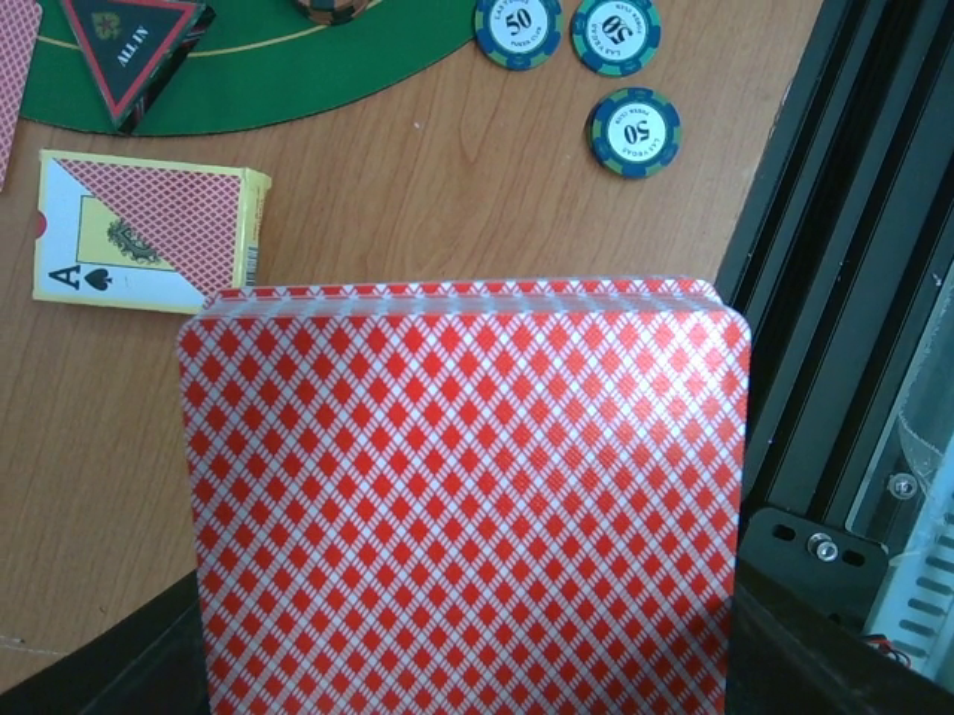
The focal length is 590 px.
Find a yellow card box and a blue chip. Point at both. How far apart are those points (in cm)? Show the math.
Yellow card box: pixel (143, 234), depth ≈ 24.7 cm
Blue chip: pixel (517, 33), depth ≈ 25.9 cm
Offset across the image ≈ 18.6 cm
Depth offset = 25.9 − 24.7 = 1.2 cm
Straight-line distance = √(offset across the image² + depth offset²) = √(18.6² + 1.2²) = 18.6 cm
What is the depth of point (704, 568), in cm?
7.2
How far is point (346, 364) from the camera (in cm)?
6.4
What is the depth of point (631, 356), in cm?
6.7
